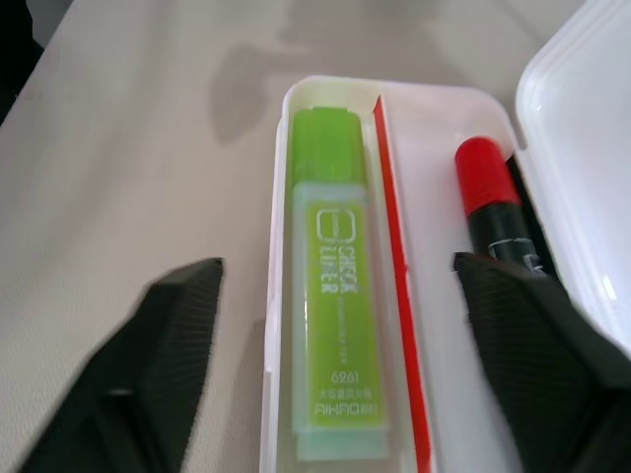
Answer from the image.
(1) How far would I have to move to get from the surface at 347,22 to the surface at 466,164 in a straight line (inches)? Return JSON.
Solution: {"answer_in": 4.3}
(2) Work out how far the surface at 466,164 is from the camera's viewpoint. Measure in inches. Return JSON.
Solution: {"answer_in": 5.3}
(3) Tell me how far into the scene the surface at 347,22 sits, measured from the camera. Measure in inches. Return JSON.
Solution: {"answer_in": 7.7}
